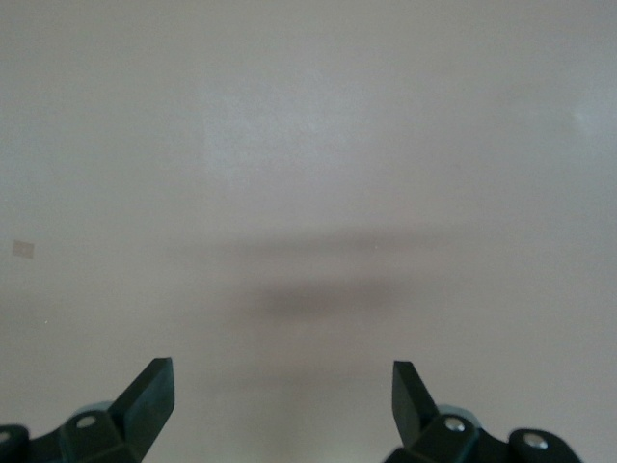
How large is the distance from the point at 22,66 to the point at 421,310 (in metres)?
0.676

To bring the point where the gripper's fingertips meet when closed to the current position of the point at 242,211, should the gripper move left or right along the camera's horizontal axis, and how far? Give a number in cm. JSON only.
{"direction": "left", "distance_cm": 9.0}

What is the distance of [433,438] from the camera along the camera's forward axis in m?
0.099

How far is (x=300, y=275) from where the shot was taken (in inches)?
22.31

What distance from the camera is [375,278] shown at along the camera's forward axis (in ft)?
1.874

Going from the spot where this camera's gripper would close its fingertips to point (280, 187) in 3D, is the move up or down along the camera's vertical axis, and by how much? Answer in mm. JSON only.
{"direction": "up", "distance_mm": 126}

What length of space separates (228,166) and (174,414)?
1.329ft

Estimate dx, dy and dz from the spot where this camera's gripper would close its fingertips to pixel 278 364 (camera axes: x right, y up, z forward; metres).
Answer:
(-0.041, -0.147, 0.424)

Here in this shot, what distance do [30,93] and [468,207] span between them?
2.137ft

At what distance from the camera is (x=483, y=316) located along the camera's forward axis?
0.585 meters

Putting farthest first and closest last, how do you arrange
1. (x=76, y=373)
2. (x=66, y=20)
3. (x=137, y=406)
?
1. (x=76, y=373)
2. (x=66, y=20)
3. (x=137, y=406)

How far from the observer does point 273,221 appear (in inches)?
21.81

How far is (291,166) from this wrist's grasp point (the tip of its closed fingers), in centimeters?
41.1

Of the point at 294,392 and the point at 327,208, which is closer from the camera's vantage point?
the point at 327,208

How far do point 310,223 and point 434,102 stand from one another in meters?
0.249

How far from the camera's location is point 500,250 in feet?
1.871

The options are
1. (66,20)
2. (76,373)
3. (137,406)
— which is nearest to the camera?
(137,406)

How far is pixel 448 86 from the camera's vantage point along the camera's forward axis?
53.3 centimetres

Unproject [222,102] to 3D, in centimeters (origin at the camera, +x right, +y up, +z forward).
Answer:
(-12.6, 18.5, 52.8)

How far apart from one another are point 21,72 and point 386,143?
0.521 meters

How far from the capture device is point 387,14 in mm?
516

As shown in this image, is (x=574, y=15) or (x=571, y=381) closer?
(x=574, y=15)

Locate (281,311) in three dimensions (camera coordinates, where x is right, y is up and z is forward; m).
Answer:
(-0.045, -0.120, 0.574)

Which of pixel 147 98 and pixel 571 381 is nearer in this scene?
pixel 147 98

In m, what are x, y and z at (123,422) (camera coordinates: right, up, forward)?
(-0.057, -0.058, 0.112)

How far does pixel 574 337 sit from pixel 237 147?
606 millimetres

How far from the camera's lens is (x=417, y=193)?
1.818 ft
